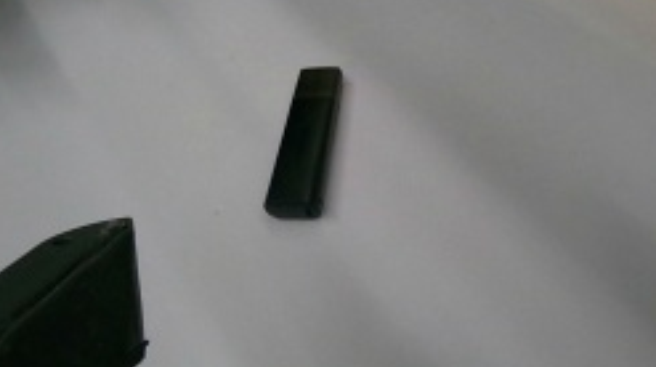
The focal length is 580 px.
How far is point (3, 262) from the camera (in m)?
0.201
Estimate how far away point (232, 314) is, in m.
0.174
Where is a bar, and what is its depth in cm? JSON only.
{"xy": [301, 141], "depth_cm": 19.5}
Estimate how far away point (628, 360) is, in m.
0.147
